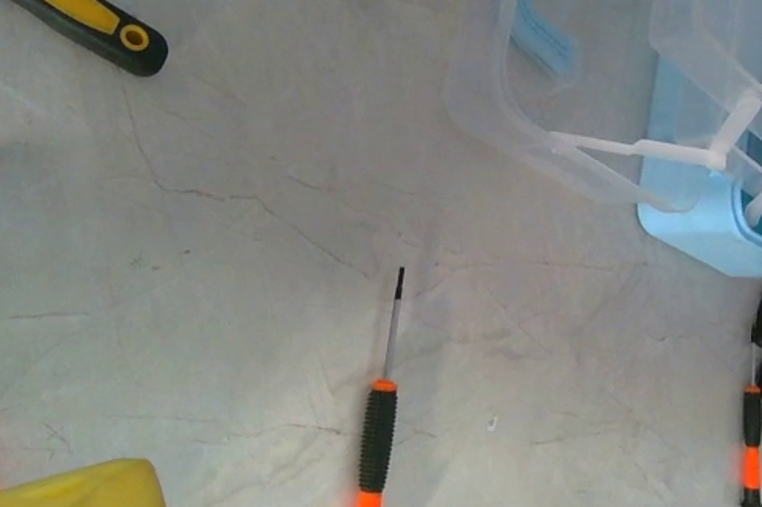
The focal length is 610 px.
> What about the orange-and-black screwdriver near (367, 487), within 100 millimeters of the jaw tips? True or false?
False
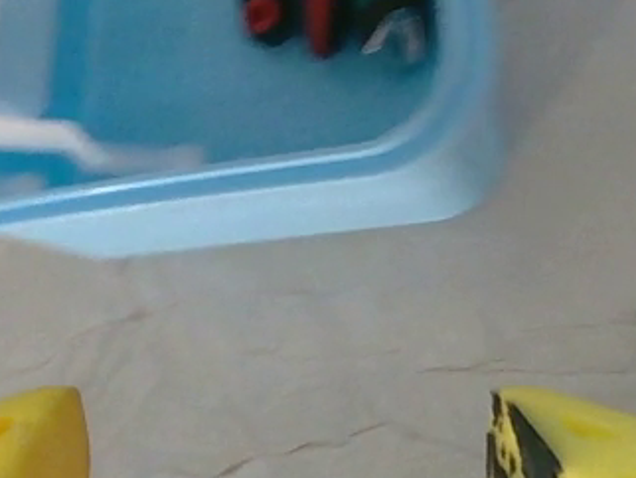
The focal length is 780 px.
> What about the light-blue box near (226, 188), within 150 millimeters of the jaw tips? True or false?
True
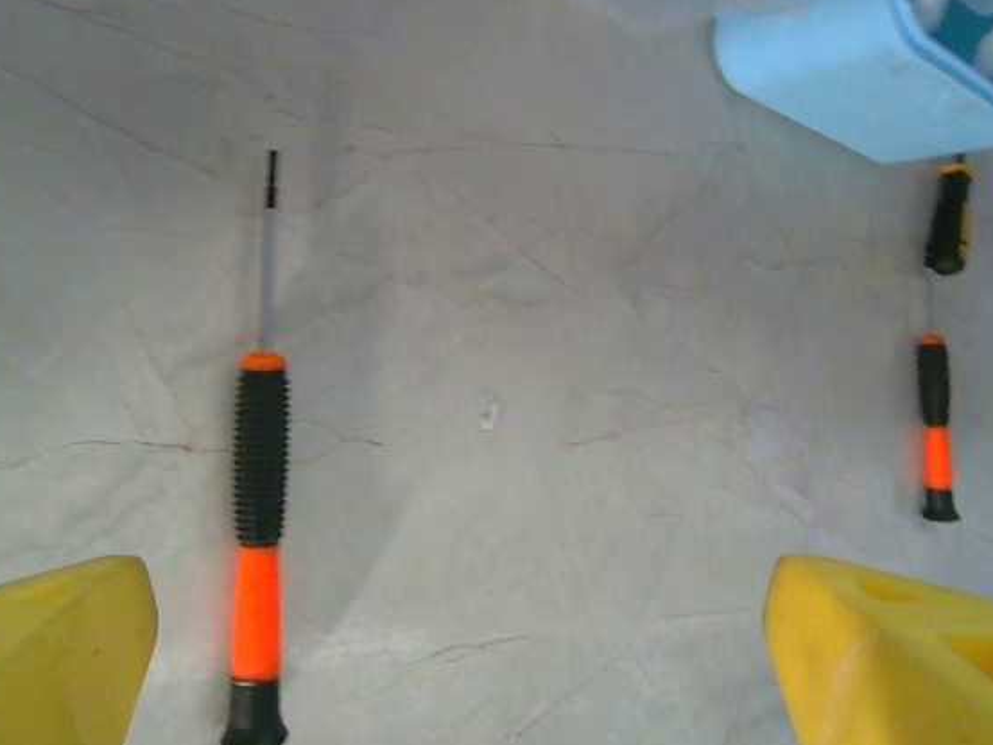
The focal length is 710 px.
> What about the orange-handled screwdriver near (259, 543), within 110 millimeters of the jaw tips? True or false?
True
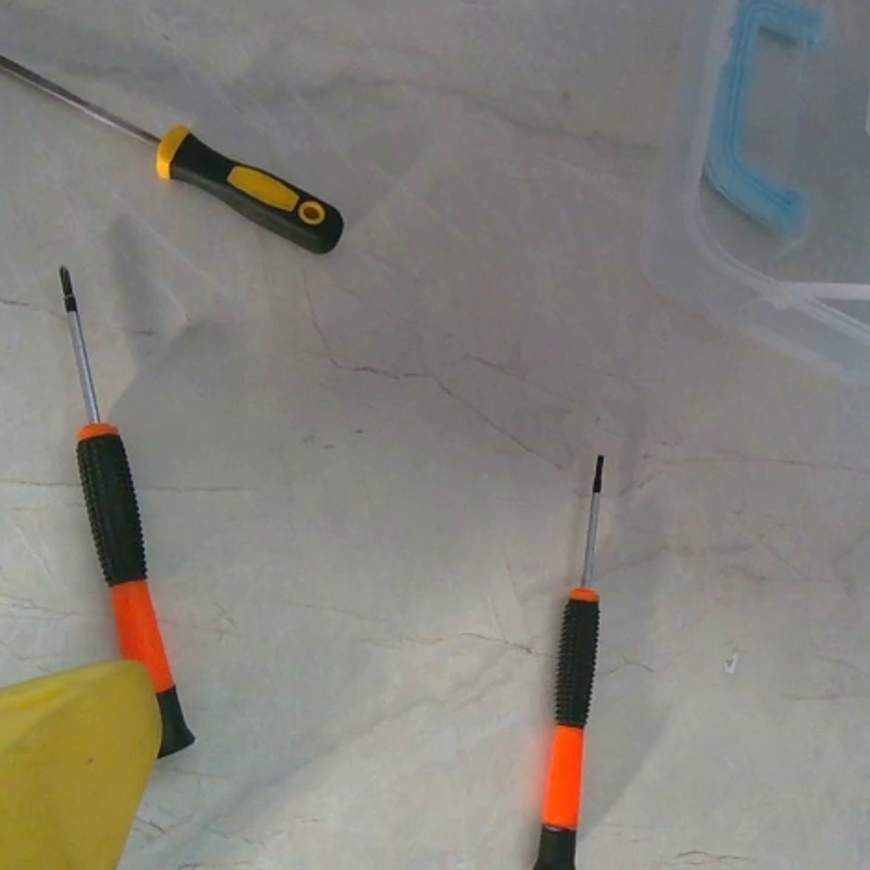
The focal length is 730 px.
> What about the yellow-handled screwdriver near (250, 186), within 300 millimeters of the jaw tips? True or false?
True
